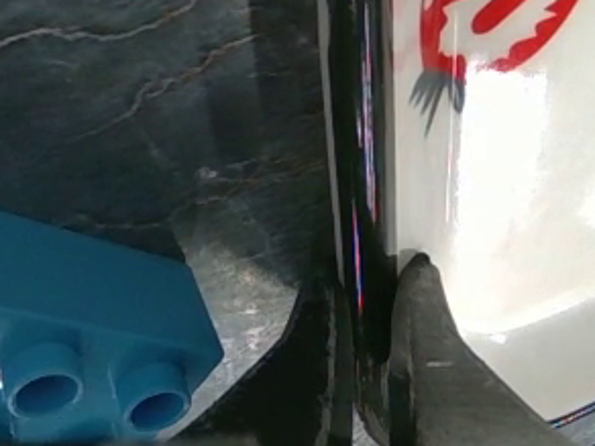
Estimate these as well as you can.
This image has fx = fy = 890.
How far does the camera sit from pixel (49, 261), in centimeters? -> Depth: 11.6 cm.
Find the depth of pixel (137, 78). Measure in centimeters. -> Maybe 11.2 cm.
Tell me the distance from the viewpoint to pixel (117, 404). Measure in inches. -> 4.7 in, roughly.
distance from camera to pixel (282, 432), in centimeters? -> Estimated at 8.2 cm.
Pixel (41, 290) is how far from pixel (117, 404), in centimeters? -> Roughly 1.9 cm.
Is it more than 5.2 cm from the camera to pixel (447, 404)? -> Yes
